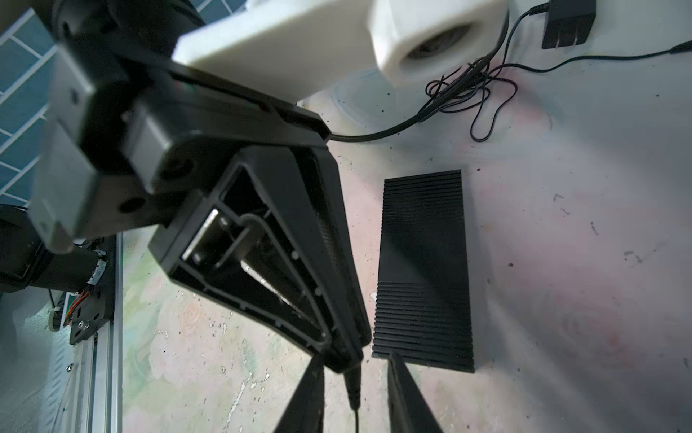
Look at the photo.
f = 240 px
Query: With a dark bar growing down from the image's top, would the plug seen at (353, 386) stay uncovered longer than the ribbed black switch seen at (422, 270)?
Result: yes
Query: If a scanner read this picture from top to bottom, which of the plug seen at (353, 386) or the ribbed black switch seen at (422, 270) would get scanned last?
Result: the plug
